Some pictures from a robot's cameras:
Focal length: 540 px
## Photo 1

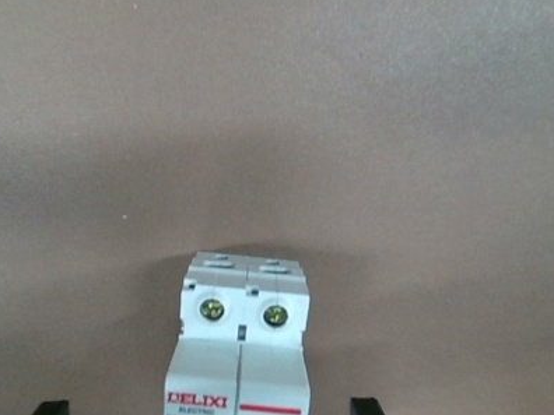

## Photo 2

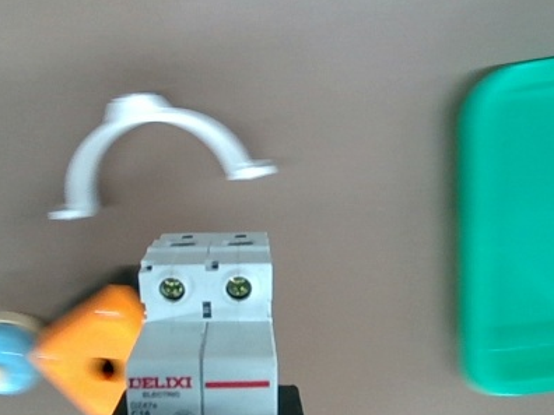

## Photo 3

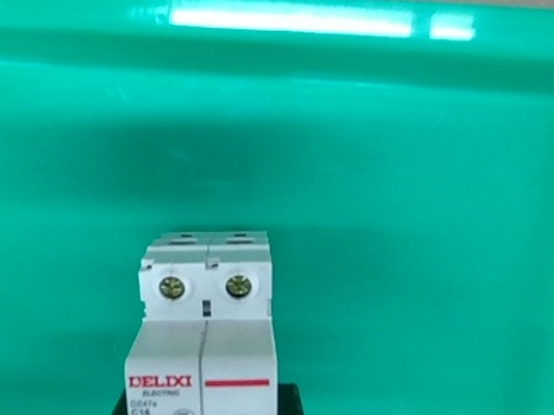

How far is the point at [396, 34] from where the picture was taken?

approximately 0.17m

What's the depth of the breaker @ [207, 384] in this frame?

approximately 0.12m

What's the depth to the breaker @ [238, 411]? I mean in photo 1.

approximately 0.13m

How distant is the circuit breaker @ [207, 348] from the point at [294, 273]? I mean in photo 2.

approximately 0.29m

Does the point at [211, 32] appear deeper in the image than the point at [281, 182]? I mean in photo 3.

no

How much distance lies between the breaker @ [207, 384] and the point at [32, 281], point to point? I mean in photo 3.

approximately 0.11m

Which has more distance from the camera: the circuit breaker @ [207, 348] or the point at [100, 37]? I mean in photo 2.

the point at [100, 37]

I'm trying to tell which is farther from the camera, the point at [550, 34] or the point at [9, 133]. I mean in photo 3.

the point at [9, 133]

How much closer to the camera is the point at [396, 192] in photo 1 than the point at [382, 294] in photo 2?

0.24m

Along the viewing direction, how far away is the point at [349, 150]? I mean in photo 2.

approximately 0.39m

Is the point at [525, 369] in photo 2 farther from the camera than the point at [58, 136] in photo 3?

yes

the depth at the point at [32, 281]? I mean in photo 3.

approximately 0.21m

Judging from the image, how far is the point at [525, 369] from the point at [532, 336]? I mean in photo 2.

approximately 0.03m

